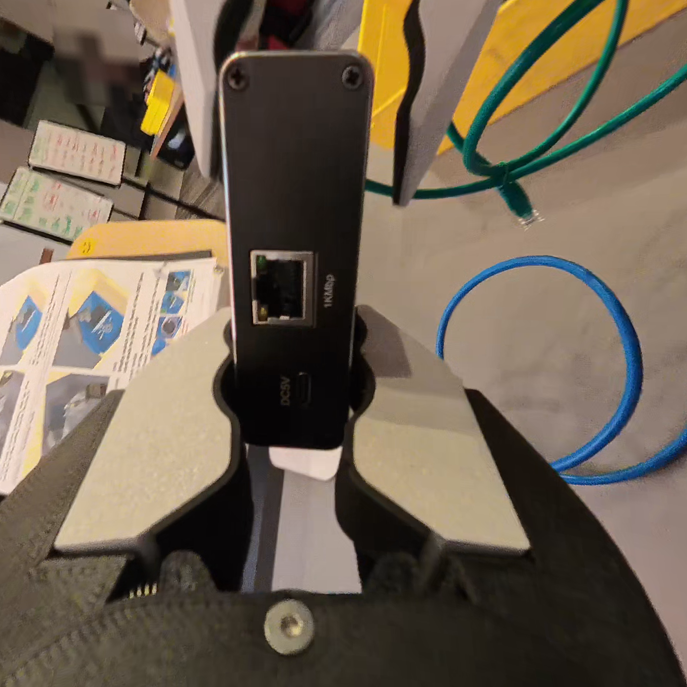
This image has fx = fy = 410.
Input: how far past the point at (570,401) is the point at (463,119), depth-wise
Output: 0.105 metres.
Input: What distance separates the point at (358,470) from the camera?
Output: 0.074 metres.
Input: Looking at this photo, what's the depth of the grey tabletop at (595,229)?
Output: 0.327 metres.
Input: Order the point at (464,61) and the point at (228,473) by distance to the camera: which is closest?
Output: The point at (228,473).
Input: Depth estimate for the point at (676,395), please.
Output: 0.269 metres.
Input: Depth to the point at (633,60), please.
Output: 0.336 metres.
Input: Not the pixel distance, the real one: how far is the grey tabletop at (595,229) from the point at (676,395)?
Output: 0.130 metres.
